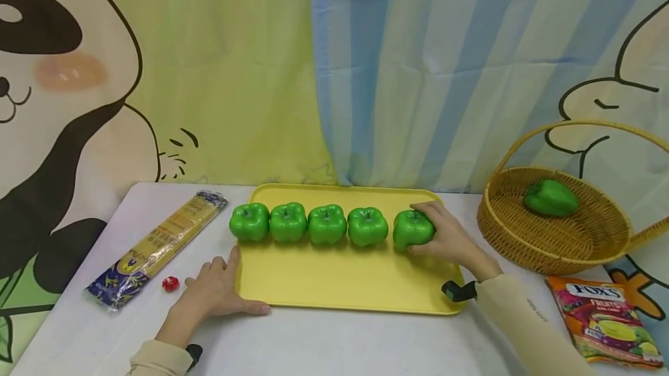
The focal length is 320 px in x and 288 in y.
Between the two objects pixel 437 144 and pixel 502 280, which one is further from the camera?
pixel 437 144

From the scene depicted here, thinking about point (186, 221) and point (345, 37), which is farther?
point (186, 221)

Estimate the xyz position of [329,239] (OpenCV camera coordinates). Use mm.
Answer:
(-10, 107, 606)

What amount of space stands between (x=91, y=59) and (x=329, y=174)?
19.17 inches

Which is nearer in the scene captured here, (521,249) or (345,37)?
(345,37)

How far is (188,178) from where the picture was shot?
75.6cm

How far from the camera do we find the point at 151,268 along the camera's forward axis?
1.924ft

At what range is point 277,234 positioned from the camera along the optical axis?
59.8 cm

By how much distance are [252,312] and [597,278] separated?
636mm

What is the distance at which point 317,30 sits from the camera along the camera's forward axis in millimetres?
467

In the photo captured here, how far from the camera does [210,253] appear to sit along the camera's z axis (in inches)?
24.81

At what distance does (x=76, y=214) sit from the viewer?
575mm

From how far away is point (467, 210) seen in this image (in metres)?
0.750

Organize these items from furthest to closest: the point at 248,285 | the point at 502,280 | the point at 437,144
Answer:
the point at 437,144 > the point at 248,285 > the point at 502,280

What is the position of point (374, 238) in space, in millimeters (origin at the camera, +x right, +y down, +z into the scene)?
(73, 102, 595)

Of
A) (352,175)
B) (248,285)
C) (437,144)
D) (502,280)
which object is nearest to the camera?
(502,280)

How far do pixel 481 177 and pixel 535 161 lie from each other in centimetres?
11.3

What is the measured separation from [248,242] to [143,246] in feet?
0.639

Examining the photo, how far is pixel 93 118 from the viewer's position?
22.74 inches

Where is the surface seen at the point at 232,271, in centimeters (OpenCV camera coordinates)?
(-17.6, 16.0, 55.5)

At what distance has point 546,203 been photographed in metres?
0.685

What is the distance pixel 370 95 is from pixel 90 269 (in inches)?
24.75

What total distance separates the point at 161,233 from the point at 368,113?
18.64 inches
